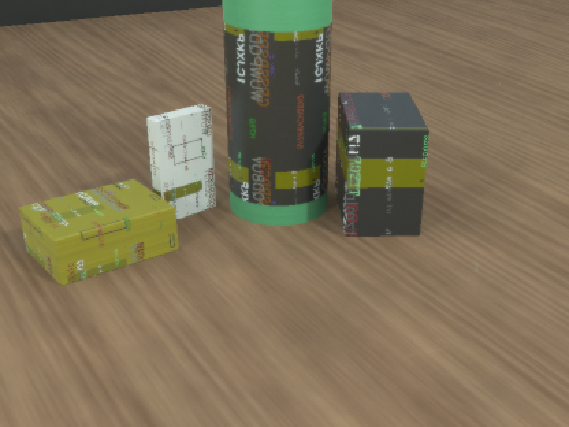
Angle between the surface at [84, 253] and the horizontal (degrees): 90
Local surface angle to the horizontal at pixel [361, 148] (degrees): 90
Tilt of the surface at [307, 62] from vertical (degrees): 0
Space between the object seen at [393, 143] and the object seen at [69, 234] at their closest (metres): 0.109
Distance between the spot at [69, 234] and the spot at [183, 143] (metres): 0.107
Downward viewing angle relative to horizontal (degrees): 25
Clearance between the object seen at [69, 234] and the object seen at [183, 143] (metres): 0.009
